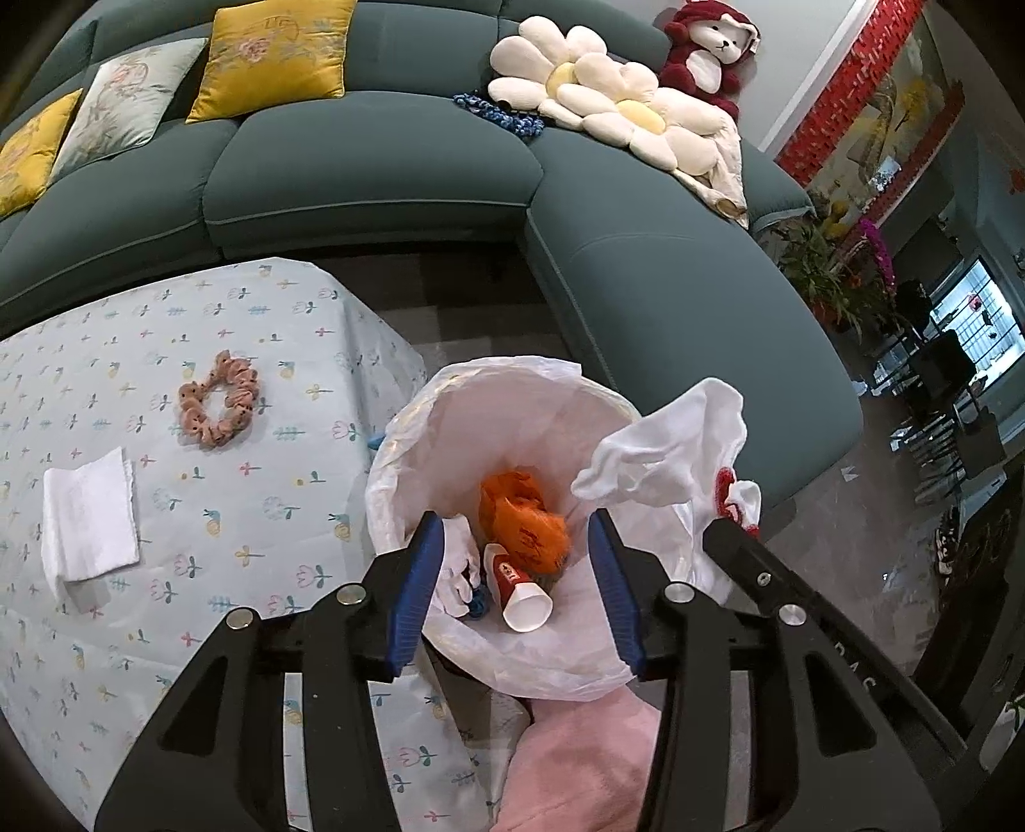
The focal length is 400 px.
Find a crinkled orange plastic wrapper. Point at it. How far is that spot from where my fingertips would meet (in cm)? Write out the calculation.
Where the fingertips would meet: pixel (513, 518), depth ≈ 13.1 cm
Crinkled orange plastic wrapper: pixel (514, 518), depth ≈ 40.9 cm
Ahead = object depth - fingertip depth = 40.9 - 13.1 = 27.8 cm
Right of the fingertips ≈ 0.0 cm
Down from the fingertips ≈ 7.5 cm
Total distance = √(ahead² + right² + down²) = √(27.8² + 0.0² + 7.5²) = 28.8 cm
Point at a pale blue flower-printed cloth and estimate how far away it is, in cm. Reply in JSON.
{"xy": [257, 521], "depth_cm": 21.9}
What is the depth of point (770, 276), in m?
0.783
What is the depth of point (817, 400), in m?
0.628
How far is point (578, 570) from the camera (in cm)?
38.8
